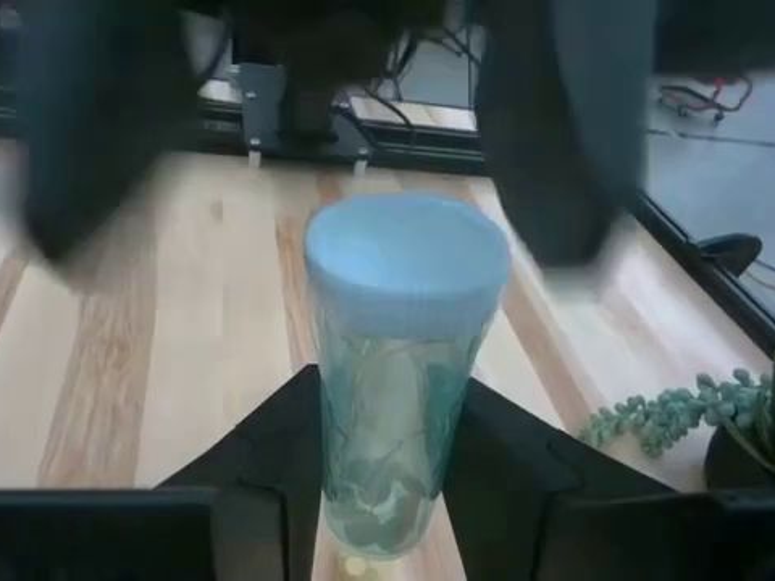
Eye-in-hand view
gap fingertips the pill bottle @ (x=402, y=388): 1.2 inches
